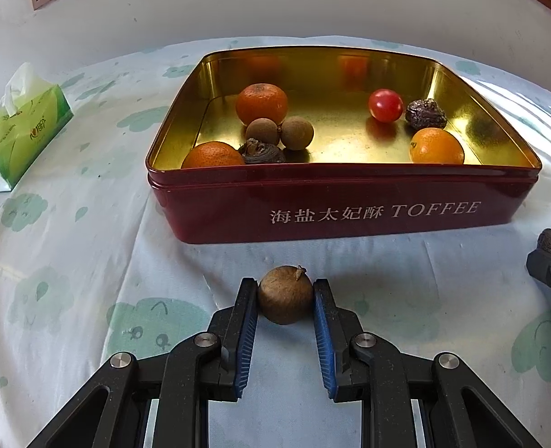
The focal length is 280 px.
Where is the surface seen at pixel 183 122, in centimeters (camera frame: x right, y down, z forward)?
(-6.3, -6.9, 17.4)

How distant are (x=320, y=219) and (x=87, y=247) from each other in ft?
0.477

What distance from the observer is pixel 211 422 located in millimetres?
94

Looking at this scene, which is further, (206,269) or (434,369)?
(206,269)

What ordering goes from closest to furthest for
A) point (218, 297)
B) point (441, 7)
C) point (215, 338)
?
point (215, 338)
point (218, 297)
point (441, 7)

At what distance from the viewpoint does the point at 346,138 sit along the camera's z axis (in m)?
0.207

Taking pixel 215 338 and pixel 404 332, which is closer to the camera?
pixel 215 338

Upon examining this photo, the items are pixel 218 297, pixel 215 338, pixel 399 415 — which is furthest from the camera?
pixel 218 297

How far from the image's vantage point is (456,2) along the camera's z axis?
36.4 cm

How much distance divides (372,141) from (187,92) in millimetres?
146

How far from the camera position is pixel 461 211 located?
0.447ft

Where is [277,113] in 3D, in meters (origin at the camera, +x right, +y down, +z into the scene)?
(0.001, -0.084, 0.202)

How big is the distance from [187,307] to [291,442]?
0.260ft

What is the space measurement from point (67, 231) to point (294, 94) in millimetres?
234

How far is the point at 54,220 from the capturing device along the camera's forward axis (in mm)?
167

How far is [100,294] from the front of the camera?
13.1cm

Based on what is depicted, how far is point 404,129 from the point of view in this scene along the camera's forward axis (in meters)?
0.216

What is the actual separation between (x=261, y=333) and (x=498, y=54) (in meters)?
0.790

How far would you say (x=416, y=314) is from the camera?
0.120 m

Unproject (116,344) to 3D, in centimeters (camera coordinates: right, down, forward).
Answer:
(-7.9, 6.1, 11.4)

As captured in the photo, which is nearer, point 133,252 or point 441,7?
point 133,252

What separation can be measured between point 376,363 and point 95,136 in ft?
0.989

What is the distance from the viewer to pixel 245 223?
0.454 feet
